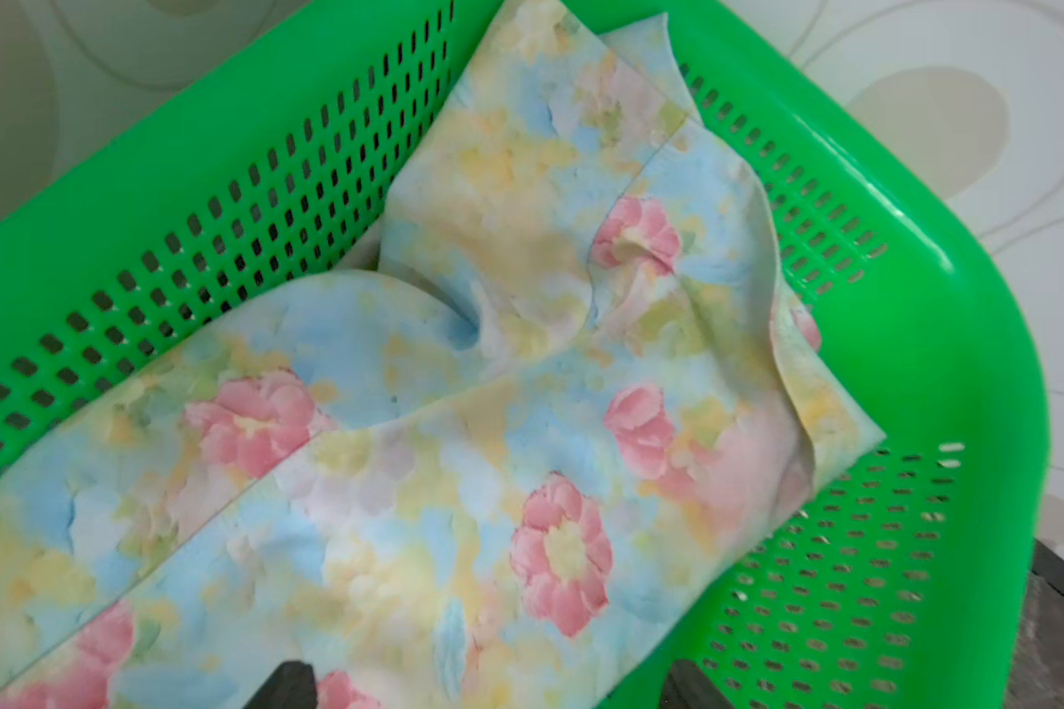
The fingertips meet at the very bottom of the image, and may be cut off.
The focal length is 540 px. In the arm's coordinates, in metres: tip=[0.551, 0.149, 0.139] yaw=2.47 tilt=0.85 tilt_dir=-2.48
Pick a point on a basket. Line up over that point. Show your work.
Basket: at (929, 326)
Where the gripper would land: (409, 654)
Error right in the picture ≈ 0.192 m
Error up in the picture ≈ 0.108 m
Picture right, in the arm's axes = (cos(yaw), sin(yaw)) = (cos(2.47), sin(2.47)) = (-0.783, 0.622)
Picture up, in the arm's axes = (-sin(yaw), cos(yaw)) = (-0.622, -0.783)
Move = error right · picture right + error up · picture up = 0.192 · (-0.783, 0.622) + 0.108 · (-0.622, -0.783) = (-0.218, 0.035) m
New position = tip + move = (0.551, 0.149) + (-0.218, 0.035) = (0.333, 0.184) m
Distance to move = √((-0.218)² + 0.035²) = 0.221 m
Lined up before moving (within 0.02 m)? 0.221 ≥ 0.02, so no
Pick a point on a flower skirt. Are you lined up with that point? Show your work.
Flower skirt: at (388, 491)
Where the gripper would land: (409, 654)
Error right in the picture ≈ -0.010 m
Error up in the picture ≈ 0.051 m
Picture right, in the arm's axes = (cos(yaw), sin(yaw)) = (cos(2.47), sin(2.47)) = (-0.783, 0.622)
Picture up, in the arm's axes = (-sin(yaw), cos(yaw)) = (-0.622, -0.783)
Move = error right · picture right + error up · picture up = -0.010 · (-0.783, 0.622) + 0.051 · (-0.622, -0.783) = (-0.024, -0.046) m
New position = tip + move = (0.551, 0.149) + (-0.024, -0.046) = (0.527, 0.103) m
Distance to move = √((-0.024)² + (-0.046)²) = 0.052 m
Lined up (within 0.02 m)? 0.052 ≥ 0.02, so no
